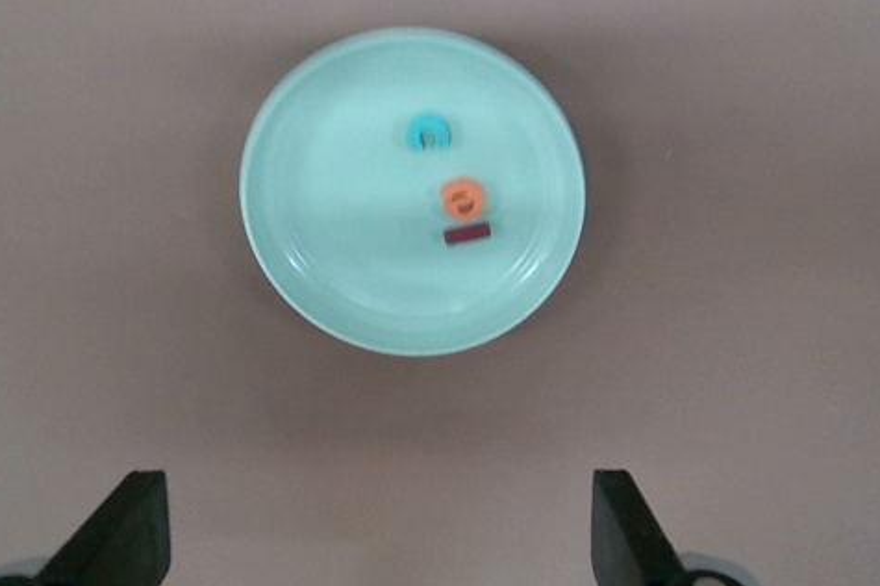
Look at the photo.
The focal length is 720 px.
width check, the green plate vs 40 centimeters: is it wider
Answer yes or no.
No.
